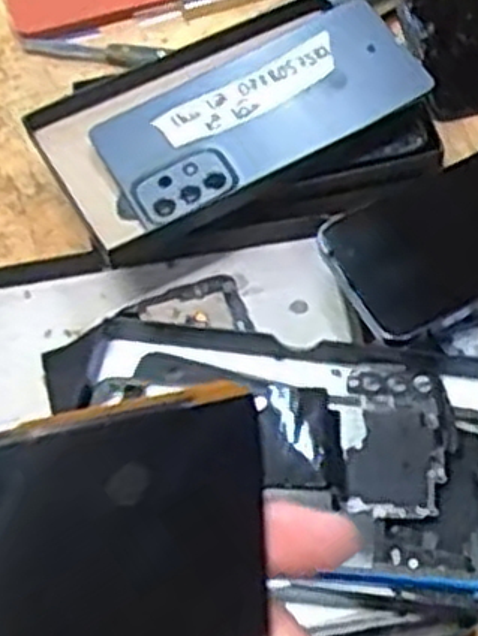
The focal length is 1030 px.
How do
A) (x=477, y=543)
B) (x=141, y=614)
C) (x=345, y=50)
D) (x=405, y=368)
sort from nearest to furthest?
(x=141, y=614)
(x=477, y=543)
(x=405, y=368)
(x=345, y=50)

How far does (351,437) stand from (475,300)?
82mm

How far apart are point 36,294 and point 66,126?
3.27 inches

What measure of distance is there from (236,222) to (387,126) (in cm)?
8.7

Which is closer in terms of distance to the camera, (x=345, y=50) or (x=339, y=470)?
(x=339, y=470)

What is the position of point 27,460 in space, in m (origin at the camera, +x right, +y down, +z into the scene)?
(-0.040, 0.027, 0.212)

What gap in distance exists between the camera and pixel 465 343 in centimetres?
44.4

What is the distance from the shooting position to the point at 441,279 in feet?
1.472

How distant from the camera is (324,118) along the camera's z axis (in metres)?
0.488

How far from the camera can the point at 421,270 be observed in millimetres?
458

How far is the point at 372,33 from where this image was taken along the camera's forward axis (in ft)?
1.672

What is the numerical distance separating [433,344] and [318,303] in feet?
0.219

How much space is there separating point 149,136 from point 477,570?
246 millimetres

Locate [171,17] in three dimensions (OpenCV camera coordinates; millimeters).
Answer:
(-39, -173, 585)

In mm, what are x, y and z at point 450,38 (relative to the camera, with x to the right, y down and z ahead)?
(114, -151, 535)

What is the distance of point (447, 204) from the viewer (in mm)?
471

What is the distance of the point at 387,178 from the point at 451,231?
0.052 metres

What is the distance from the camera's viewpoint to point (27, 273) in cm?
49.2

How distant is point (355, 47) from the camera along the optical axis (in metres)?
0.506

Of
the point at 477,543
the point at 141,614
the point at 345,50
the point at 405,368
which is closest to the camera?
the point at 141,614

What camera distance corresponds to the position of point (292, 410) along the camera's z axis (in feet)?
1.378

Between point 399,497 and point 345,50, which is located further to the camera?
point 345,50
